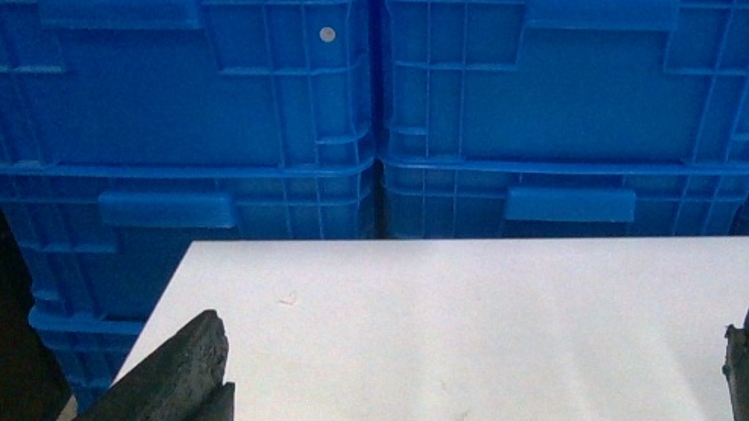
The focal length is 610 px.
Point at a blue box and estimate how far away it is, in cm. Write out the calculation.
Position in the image: (435, 200)
Edges: (385, 199), (741, 203)
Size in the image = sqrt((741 - 385)^2 + (203 - 199)^2) = 356 px
Physical size: about 30.4 cm
Depth = focal length * physical size / size in the image = 610 * 30.4 / 356 = 52.1 cm
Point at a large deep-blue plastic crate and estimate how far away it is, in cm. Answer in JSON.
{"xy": [626, 44], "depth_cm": 44.9}
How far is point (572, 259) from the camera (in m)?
0.476
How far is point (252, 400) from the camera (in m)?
0.356
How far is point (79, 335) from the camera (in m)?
0.562
